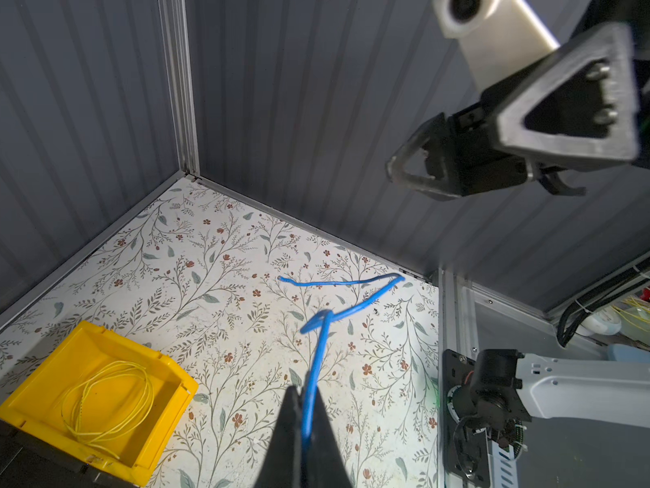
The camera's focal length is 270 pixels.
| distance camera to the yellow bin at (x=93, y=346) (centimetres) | 40.9 |
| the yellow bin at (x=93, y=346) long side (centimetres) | 18.3 |
